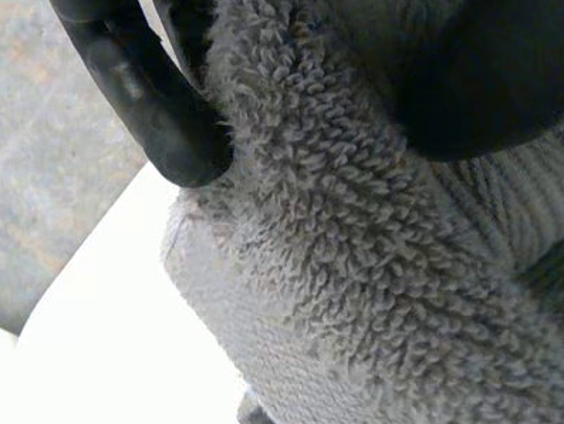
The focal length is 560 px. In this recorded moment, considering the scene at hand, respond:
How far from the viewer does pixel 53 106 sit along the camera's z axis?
609 mm

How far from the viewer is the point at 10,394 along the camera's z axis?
0.529m

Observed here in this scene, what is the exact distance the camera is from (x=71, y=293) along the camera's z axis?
1.906 feet

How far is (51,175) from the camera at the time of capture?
630 millimetres

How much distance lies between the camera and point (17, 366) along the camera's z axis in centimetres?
57.6

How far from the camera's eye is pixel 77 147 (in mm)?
628

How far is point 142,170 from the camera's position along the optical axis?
25.48 inches

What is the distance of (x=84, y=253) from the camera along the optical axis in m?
0.627

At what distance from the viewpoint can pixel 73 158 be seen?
0.631 meters

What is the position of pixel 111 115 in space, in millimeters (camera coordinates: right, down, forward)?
(-184, -105, 628)
